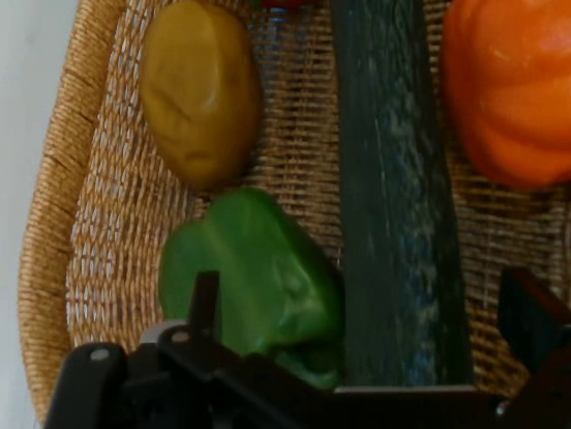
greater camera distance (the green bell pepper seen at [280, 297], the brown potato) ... The brown potato.
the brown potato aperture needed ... 6 cm.
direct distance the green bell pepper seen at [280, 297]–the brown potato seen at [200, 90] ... 10 cm.
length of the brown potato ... 9 cm.
